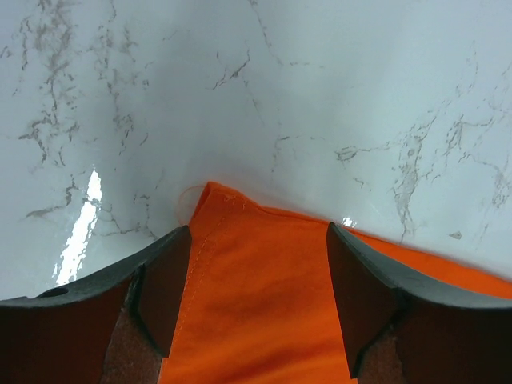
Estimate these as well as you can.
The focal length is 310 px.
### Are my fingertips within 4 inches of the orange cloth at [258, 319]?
Yes

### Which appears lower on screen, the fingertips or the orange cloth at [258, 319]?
The orange cloth at [258, 319]

